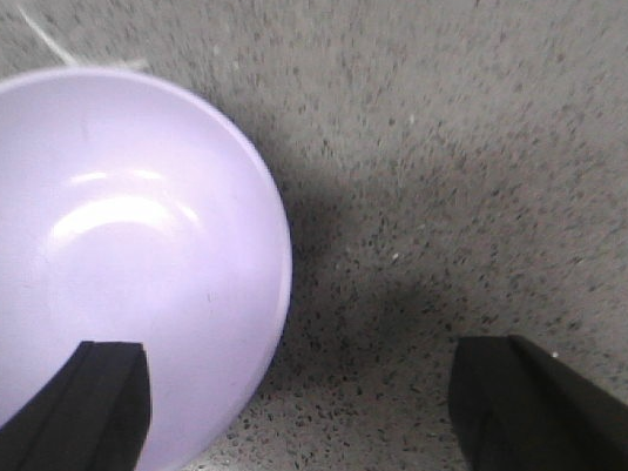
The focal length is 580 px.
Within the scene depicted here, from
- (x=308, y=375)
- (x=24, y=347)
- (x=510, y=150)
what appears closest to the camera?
(x=24, y=347)

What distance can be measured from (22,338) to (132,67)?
12.1 cm

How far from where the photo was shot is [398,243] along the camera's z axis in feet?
0.777

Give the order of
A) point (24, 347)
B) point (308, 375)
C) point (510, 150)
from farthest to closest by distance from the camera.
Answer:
point (510, 150)
point (308, 375)
point (24, 347)

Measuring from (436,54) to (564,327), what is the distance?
12.7cm

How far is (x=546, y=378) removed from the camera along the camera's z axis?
0.095 meters

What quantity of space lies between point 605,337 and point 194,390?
0.159 meters

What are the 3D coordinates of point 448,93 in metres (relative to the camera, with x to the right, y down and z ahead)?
(0.059, -0.062, 0.253)

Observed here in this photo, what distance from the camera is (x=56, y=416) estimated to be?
8.3cm

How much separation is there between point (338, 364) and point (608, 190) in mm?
134

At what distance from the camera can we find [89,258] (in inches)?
8.60

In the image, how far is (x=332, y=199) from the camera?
0.240 metres

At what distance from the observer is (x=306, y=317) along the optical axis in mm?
229

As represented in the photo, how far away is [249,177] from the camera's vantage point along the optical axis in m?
0.191

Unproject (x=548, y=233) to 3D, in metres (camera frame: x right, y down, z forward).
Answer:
(0.096, -0.001, 0.241)

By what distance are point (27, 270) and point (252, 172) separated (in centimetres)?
9.4

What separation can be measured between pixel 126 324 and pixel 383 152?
12.4cm

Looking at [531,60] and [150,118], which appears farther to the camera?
[531,60]

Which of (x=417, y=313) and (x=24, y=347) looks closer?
(x=24, y=347)

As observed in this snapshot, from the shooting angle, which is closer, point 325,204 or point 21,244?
point 21,244

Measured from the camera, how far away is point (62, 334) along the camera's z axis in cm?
21.1

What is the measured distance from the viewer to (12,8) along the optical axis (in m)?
0.254

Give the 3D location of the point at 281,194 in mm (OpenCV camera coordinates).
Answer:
(-14, -17, 240)
